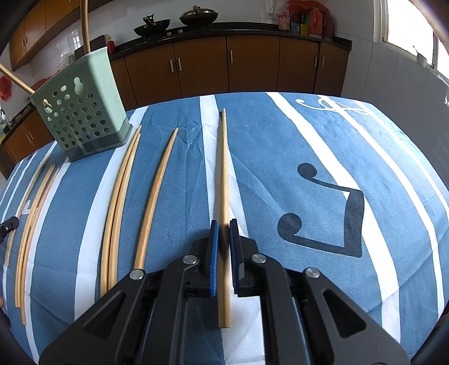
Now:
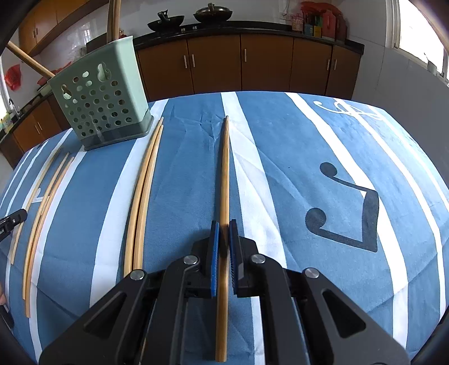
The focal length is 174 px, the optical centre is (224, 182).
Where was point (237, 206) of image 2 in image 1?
[205, 214]
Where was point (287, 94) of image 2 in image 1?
[268, 94]
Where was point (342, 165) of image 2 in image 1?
[323, 165]
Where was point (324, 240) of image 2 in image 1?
[299, 248]
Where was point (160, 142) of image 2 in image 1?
[136, 151]
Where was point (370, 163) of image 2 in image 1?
[354, 162]
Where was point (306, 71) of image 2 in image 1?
[294, 70]
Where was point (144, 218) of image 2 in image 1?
[118, 228]
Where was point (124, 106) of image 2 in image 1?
[101, 117]
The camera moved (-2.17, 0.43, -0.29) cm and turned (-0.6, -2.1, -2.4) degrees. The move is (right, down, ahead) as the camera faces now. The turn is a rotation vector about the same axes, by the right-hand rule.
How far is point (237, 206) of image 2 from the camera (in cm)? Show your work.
In image 1: (205, 214)
Lens distortion: small
Corrected for the turn = (205, 214) rotated by (0.6, 2.1, 2.4) degrees = (210, 211)
Disparity in x = 210 − 237 = -27 px
Pixels from centre = 210 − 224 = -14 px
Depth = (focal length × move right − pixels from centre × move ahead) ÷ disparity = (174 × (-2.17) − (-14) × (-0.29)) ÷ (-27) = (-377.58 − 4.06) ÷ (-27) = -381.64 ÷ (-27) = 14.1 cm
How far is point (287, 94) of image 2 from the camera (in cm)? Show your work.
In image 1: (268, 94)
Lens distortion: too large to triangulate
Depth ≈ 30.3 cm
